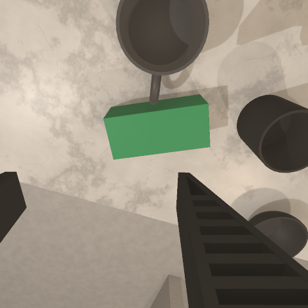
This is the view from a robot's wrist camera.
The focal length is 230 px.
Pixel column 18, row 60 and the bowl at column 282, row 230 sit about 48.4 centimeters from each other.
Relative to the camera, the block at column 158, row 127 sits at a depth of 27.5 centimeters.
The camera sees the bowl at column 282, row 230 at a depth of 40.6 centimeters.
